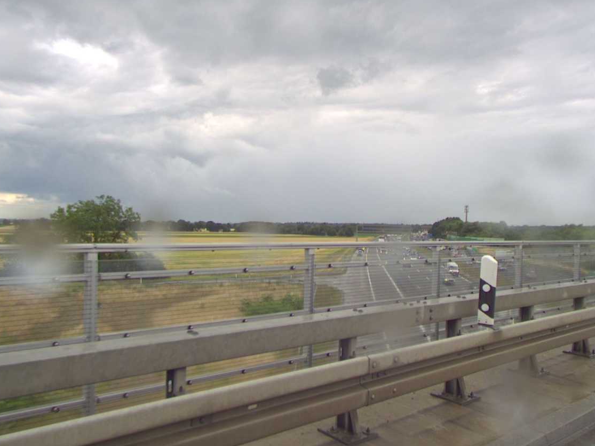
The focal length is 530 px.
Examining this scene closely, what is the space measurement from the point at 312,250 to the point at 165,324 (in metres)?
46.6

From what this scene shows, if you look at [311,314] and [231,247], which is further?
[311,314]

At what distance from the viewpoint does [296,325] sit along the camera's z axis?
150 ft

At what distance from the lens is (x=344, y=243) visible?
507 cm

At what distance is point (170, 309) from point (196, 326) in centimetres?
1665

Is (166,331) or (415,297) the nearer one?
(415,297)

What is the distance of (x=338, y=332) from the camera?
45151 mm

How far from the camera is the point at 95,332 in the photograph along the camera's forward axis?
4444 centimetres

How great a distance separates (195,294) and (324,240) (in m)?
71.0

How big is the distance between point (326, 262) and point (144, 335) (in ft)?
144

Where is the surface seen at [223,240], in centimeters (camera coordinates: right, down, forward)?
(-58, 13, 416)

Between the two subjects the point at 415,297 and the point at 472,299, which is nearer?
the point at 472,299

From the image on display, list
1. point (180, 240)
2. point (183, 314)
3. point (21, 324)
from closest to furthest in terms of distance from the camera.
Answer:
point (180, 240) → point (21, 324) → point (183, 314)

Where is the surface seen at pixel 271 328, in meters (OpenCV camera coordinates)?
(-2.19, 8.45, 43.96)

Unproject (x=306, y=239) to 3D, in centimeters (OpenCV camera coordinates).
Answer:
(8, 14, 472)

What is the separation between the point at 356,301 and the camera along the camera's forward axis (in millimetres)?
5193

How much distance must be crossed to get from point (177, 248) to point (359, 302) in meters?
2.03

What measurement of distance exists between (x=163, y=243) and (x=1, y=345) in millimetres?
47389

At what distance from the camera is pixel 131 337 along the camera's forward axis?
44128 mm

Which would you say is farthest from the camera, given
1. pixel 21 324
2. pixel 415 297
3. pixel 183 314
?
pixel 183 314

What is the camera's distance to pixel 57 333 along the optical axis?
47511mm

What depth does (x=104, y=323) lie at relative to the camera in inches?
2002

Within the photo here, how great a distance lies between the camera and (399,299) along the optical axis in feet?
18.4
